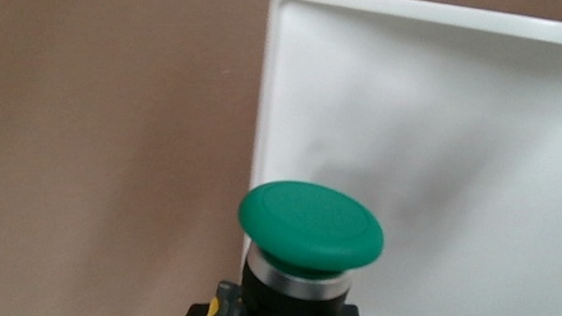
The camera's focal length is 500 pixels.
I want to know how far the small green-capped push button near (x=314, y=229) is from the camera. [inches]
~5.0 inches

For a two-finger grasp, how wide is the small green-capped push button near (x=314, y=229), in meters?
~0.036 meters

